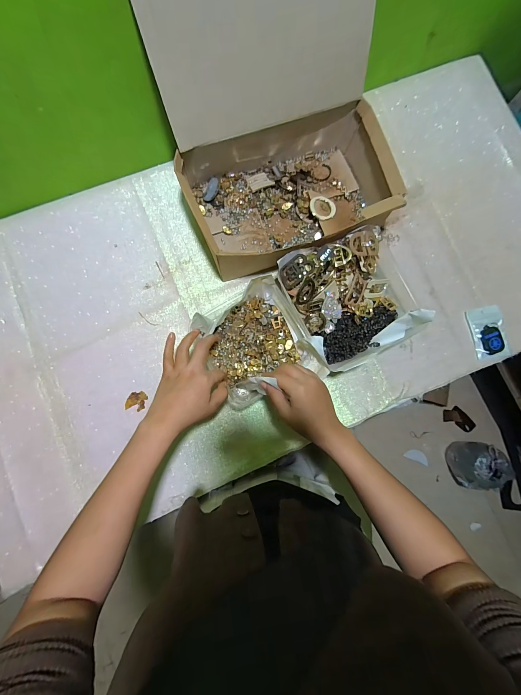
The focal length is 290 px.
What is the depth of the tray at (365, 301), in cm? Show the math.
Edges: (301, 249), (362, 363)
Physical size ≈ 22.4 cm
Size in the image = sqrt((362 - 301)^2 + (363 - 249)^2) = 129 px
Distance = focal length * physical size / size in the image = 290 * 22.4 / 129 = 50.4 cm
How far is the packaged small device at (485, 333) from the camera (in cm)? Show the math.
Edges: (480, 307), (491, 359)
Physical size ≈ 9.9 cm
Size in the image = sqrt((491 - 480)^2 + (359 - 307)^2) = 53 px
Distance = focal length * physical size / size in the image = 290 * 9.9 / 53 = 54.2 cm
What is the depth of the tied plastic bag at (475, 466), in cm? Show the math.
Edges: (447, 465), (511, 465)
Physical size ≈ 25.5 cm
Size in the image = 511 - 447 = 64 px
Distance = focal length * physical size / size in the image = 290 * 25.5 / 64 = 115.5 cm
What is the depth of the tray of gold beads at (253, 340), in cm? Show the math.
Edges: (266, 274), (321, 378)
Physical size ≈ 19.4 cm
Size in the image = sqrt((321 - 266)^2 + (378 - 274)^2) = 118 px
Distance = focal length * physical size / size in the image = 290 * 19.4 / 118 = 47.7 cm
